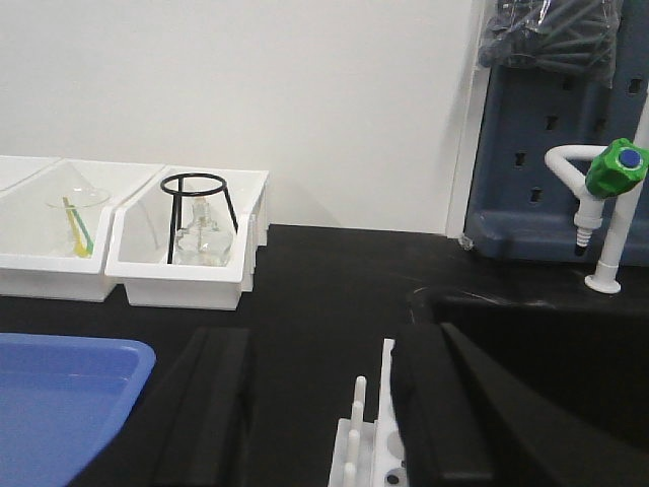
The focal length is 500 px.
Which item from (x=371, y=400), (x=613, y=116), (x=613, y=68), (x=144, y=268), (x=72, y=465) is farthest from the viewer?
(x=613, y=116)

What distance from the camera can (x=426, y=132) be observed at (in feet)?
2.527

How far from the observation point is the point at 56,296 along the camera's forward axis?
0.605 meters

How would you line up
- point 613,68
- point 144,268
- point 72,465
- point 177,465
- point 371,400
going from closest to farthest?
point 177,465
point 72,465
point 371,400
point 144,268
point 613,68

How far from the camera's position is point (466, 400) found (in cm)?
8.8

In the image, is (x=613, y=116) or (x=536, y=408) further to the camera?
(x=613, y=116)

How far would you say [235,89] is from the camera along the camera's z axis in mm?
760

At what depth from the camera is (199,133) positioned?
0.789 metres

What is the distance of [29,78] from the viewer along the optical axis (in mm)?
770

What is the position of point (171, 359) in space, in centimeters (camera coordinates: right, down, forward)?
(-15.7, 13.0, 52.1)

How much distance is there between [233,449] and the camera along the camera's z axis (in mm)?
83

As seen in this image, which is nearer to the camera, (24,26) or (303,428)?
(303,428)

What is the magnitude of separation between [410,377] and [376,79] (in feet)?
2.286

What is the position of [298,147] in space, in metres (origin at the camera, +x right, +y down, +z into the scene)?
(-0.042, -0.134, 0.791)

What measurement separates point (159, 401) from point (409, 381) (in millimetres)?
45

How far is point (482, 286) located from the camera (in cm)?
67.8

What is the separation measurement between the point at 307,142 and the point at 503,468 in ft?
2.414

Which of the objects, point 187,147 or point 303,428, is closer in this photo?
point 303,428

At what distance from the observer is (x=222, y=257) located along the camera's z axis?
0.667 m

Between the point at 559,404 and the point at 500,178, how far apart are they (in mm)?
322

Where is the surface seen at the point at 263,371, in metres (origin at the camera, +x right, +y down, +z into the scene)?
(-0.062, 0.139, 0.509)

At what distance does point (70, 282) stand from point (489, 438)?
60.5cm

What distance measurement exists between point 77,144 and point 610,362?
2.694ft
